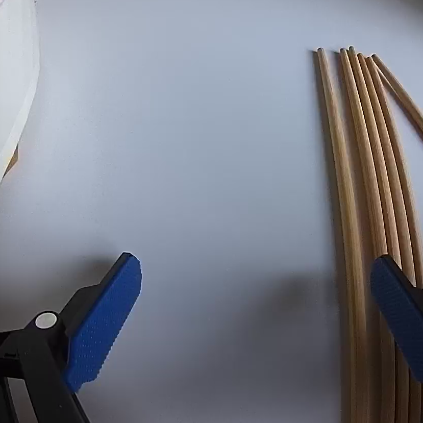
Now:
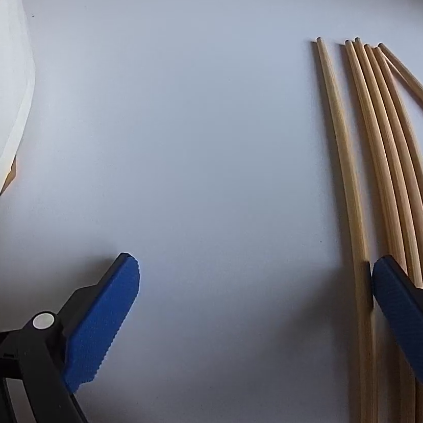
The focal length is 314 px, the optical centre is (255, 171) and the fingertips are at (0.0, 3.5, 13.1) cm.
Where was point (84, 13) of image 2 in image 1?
[89, 4]
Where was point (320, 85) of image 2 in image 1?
[319, 94]
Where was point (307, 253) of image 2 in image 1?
[302, 253]
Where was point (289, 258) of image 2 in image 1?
[286, 257]
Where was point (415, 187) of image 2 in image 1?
[399, 192]
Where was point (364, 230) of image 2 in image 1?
[355, 231]
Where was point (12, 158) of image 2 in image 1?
[14, 148]
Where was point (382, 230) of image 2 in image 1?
[368, 232]
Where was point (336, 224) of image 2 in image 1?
[330, 225]
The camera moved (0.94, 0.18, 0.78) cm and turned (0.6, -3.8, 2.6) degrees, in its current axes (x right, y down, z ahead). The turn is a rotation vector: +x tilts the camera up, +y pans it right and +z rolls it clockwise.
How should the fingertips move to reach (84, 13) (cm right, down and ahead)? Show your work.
In image 1: (89, 4)
Lens distortion: too large to triangulate
Estimated depth ~ 20.5 cm
Right of the camera ~ -13.9 cm
Down from the camera ~ -12.9 cm
From the fingertips = (right, down, depth) - fingertips = (-13.9, -12.9, 20.5) - (0.0, 3.5, 13.1) = (-13.9, -16.4, 7.4) cm
Is that point where the fingertips would close? no
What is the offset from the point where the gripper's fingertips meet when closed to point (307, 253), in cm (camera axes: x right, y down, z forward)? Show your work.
In image 1: (302, 253)
Lens distortion: small
With the camera's turn undone = (302, 253) rotated by (-0.6, 3.8, -2.6) degrees = (328, 255)
Parallax in x = 328 - 307 = 21 px
Pixels from centre = 328 - 255 = 73 px
Depth = (focal length * move right - pixels from centre * move ahead) / parallax = (314 * 0.94 - 73 * 0.78) / 21 = (295.16 - 56.94) / 21 = 238.22 / 21 = 11.3 cm
Right of the camera ~ 1.9 cm
Down from the camera ~ 3.1 cm
From the fingertips = (right, down, depth) - fingertips = (1.9, 3.1, 11.3) - (0.0, 3.5, 13.1) = (1.9, -0.4, -1.8) cm
Is that point where the fingertips would close? yes
